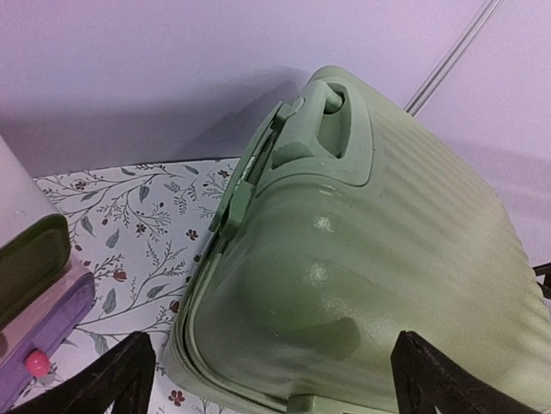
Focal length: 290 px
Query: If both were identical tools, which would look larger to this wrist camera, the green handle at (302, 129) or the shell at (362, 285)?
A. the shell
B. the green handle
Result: A.
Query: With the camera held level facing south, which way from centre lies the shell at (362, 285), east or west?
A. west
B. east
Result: A.
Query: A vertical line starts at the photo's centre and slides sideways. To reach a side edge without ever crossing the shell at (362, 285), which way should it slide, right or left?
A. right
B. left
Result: B.
